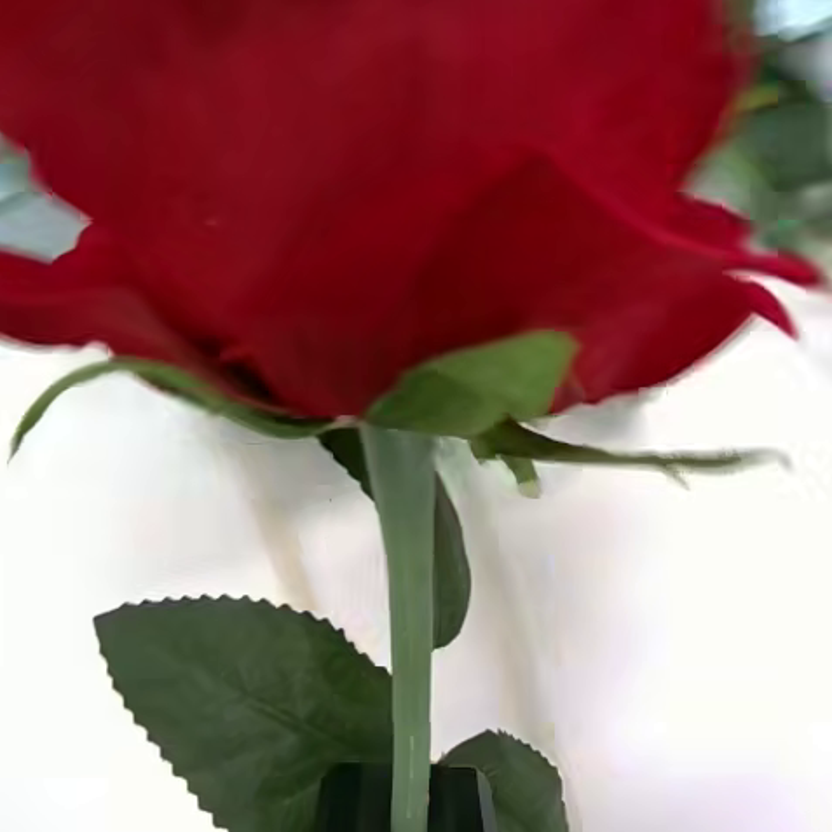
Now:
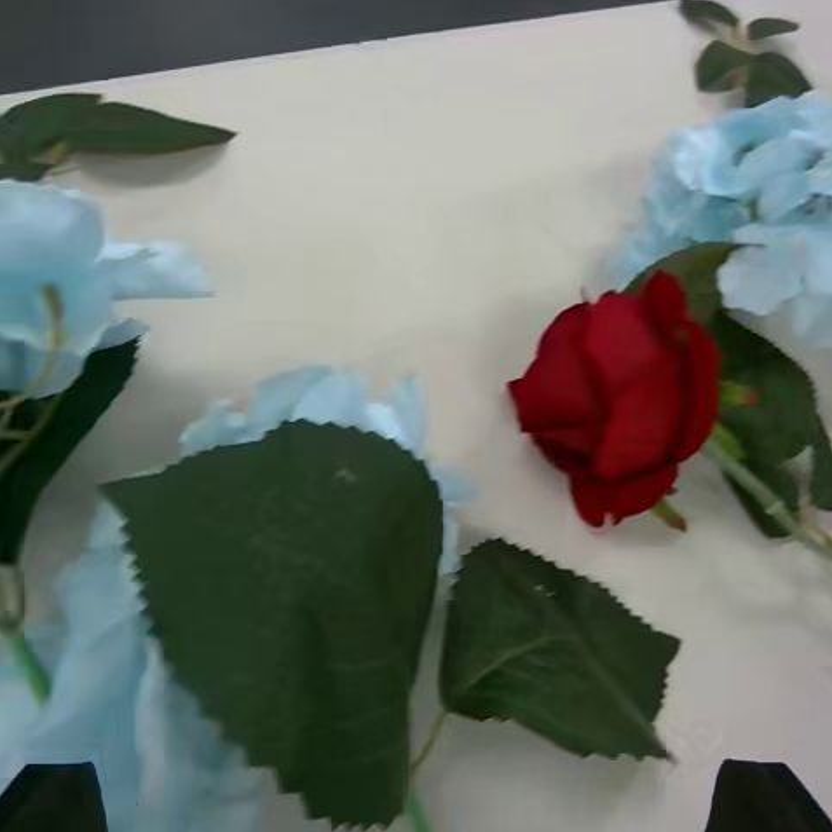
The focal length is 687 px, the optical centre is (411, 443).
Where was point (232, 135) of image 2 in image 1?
out of view
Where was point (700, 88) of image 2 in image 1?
out of view
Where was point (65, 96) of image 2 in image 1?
out of view
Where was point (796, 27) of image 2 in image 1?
out of view
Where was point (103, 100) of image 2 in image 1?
out of view
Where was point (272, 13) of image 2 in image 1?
out of view
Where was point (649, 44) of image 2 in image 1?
out of view
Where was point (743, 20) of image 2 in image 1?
out of view
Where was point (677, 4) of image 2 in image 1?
out of view
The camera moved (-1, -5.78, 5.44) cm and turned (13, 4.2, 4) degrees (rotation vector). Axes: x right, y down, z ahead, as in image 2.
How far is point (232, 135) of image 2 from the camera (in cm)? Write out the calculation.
In image 1: out of view, so can't triangulate
Depth by eye ≈ 32.9 cm
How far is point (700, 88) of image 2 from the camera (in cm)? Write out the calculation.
In image 1: out of view, so can't triangulate
Depth by eye ≈ 44.5 cm
